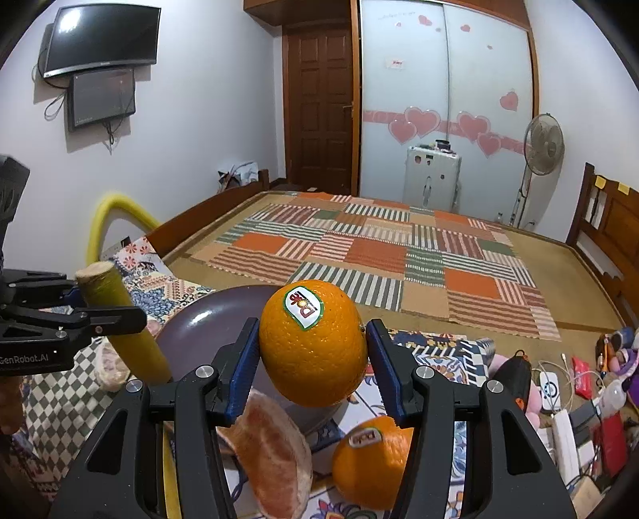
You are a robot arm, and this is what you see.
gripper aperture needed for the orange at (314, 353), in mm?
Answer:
44 millimetres
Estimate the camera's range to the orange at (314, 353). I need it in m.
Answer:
0.089 metres
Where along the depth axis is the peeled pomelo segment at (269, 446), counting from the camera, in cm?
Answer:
11.1 centimetres
